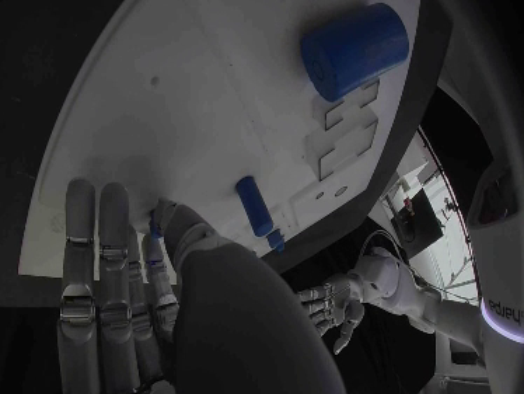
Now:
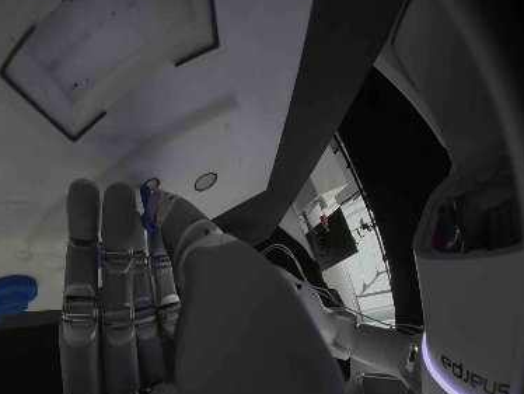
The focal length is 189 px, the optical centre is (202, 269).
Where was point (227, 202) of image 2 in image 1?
[344, 201]
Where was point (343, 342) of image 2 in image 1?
[430, 316]
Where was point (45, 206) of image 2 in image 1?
[272, 207]
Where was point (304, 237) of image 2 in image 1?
[390, 223]
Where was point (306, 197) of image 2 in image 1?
[391, 184]
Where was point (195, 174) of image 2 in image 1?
[337, 188]
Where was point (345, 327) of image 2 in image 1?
[431, 302]
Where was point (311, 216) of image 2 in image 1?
[395, 200]
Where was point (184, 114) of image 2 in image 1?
[344, 163]
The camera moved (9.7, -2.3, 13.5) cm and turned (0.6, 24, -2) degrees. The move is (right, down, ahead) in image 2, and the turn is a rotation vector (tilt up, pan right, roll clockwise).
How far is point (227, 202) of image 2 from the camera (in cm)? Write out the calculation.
Match in image 1: (344, 201)
Lens distortion: too large to triangulate
Depth by eye ~ 23.1 cm
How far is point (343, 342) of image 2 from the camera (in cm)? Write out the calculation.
Match in image 1: (430, 316)
Lens distortion: too large to triangulate
Depth by eye ~ 39.8 cm
